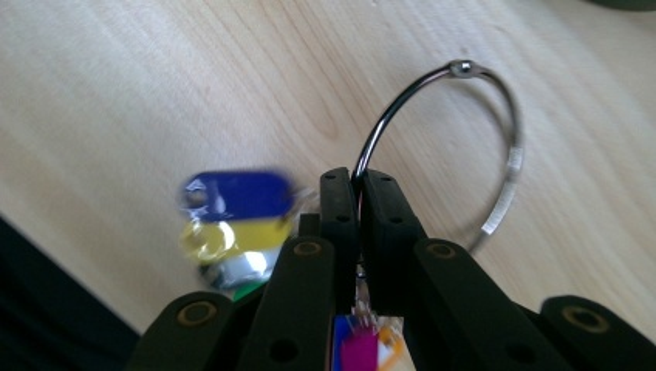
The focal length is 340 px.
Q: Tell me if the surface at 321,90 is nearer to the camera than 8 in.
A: yes
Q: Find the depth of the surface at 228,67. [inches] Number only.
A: 5
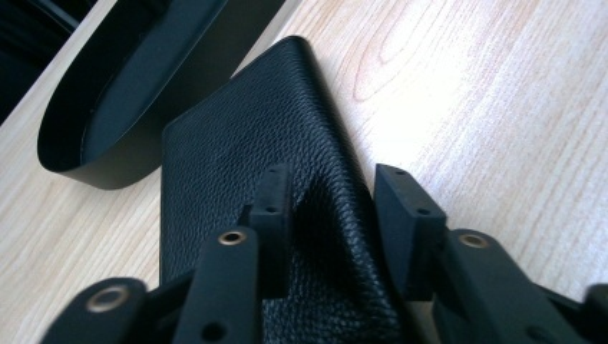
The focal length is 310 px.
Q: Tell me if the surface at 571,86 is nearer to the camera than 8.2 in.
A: yes
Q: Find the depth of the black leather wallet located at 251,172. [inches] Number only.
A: 5
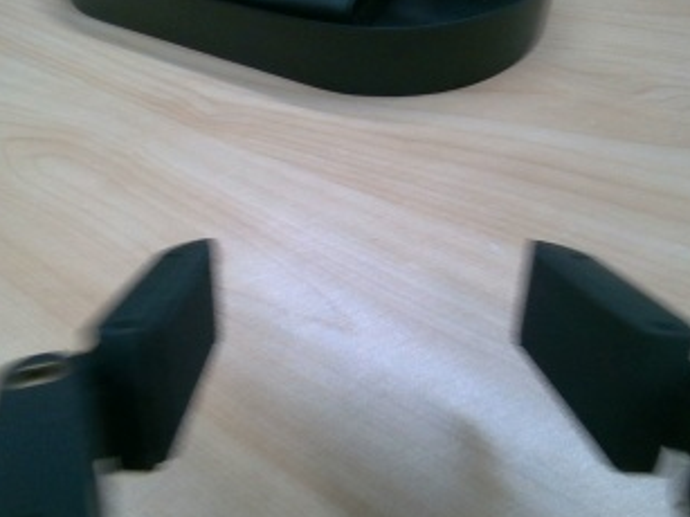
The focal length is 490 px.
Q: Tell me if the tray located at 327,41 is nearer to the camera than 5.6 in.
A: no
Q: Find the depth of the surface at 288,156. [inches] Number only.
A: 7
